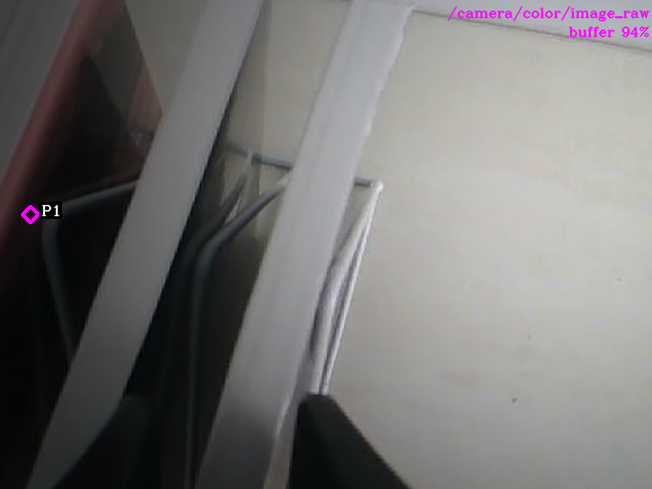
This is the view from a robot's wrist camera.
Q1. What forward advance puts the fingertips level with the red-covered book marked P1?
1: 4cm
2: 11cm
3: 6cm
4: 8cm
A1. 3

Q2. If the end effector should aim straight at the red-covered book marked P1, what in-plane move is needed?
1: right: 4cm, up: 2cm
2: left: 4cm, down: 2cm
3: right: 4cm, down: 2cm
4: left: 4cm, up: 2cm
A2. 4

